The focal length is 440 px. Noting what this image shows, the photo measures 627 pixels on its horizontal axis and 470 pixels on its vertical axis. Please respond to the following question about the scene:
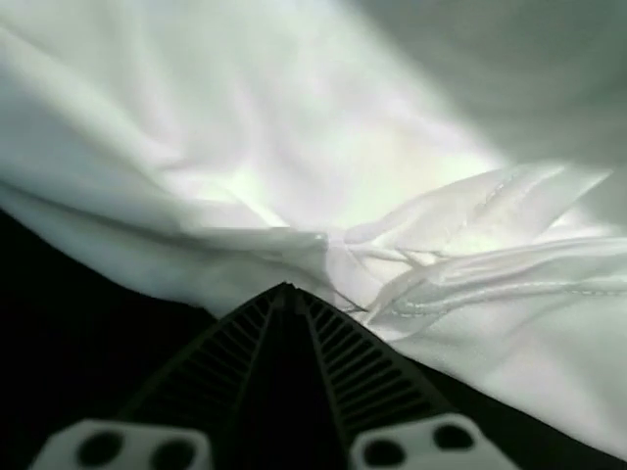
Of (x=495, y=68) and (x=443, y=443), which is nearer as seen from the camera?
(x=443, y=443)

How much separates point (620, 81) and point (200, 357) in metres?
0.138

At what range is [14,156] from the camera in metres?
0.132

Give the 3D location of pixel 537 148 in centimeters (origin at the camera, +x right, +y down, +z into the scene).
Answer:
(6.9, -2.4, 13.5)

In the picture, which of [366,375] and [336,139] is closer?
[366,375]

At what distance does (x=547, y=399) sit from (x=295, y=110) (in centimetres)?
13.1

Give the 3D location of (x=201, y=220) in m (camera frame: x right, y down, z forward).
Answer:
(-0.032, -0.002, 0.133)

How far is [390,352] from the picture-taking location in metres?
0.103

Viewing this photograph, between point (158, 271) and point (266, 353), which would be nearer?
point (266, 353)

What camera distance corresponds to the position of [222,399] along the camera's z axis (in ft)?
0.286

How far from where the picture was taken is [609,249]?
0.453 feet

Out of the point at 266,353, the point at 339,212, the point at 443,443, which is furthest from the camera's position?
the point at 339,212

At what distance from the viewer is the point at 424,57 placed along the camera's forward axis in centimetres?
12.6

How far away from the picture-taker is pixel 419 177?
138 mm

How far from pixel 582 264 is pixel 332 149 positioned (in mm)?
86

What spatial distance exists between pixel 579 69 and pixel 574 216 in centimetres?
4.4

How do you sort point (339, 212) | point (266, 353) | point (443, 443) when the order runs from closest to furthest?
1. point (443, 443)
2. point (266, 353)
3. point (339, 212)

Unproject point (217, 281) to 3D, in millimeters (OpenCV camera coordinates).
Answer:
(-29, 17, 145)

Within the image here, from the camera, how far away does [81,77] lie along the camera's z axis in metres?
0.125

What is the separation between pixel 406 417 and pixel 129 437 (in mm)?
48

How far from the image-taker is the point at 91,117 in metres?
0.126

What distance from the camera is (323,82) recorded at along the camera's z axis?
13.0 cm
